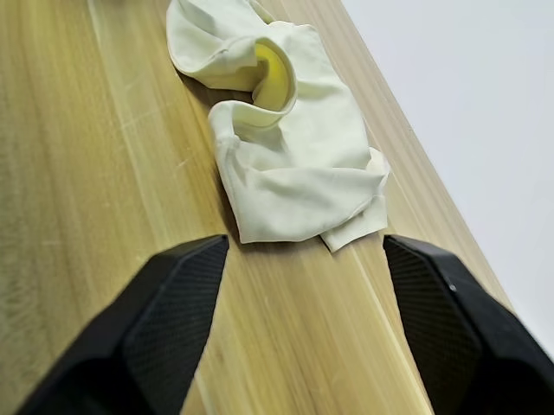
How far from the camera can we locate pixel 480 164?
527mm

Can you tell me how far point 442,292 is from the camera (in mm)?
61

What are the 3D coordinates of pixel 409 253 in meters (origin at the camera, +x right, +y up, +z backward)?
(0.037, -0.009, -0.077)

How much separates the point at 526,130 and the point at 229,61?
1.841 feet

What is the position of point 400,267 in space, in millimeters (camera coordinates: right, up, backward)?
(38, -15, -85)

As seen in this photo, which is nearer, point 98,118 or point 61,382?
point 61,382

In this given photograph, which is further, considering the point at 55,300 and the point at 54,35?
the point at 54,35

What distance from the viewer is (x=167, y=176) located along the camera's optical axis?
18.1cm

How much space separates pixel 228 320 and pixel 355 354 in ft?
0.380

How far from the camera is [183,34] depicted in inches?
8.58

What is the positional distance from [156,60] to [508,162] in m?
0.608

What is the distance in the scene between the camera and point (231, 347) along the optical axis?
0.535 feet

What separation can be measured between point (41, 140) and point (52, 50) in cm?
7.2

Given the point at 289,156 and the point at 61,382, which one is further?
the point at 289,156

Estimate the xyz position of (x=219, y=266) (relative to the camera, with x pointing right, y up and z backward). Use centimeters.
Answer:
(-2.2, -1.6, -9.3)

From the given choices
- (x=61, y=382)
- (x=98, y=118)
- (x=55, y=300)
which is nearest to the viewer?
(x=61, y=382)

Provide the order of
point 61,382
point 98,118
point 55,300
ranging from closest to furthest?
point 61,382, point 55,300, point 98,118

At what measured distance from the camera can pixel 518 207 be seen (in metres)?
0.501

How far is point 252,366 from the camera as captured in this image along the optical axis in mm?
166

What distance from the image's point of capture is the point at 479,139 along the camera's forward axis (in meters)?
0.523

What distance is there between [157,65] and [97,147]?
0.095 m

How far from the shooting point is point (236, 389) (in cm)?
15.5

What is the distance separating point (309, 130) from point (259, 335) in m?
0.191
